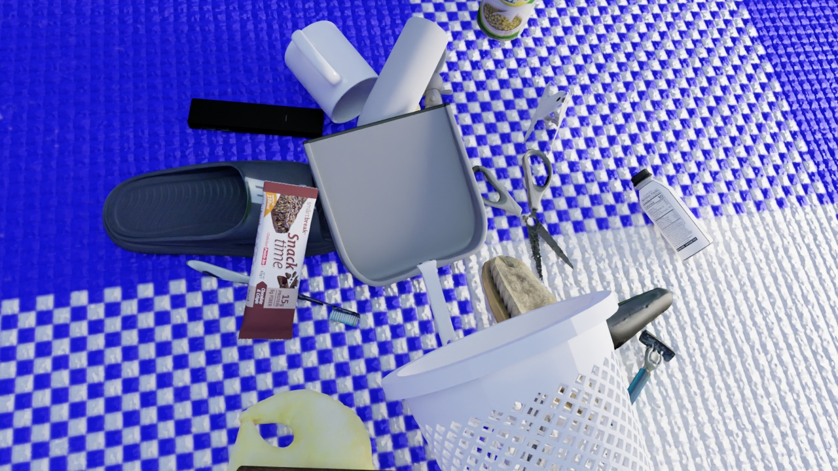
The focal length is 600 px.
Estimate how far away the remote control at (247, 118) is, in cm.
69.2
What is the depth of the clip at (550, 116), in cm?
74.2
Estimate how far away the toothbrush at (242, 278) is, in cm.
62.4
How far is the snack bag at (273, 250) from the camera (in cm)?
59.1
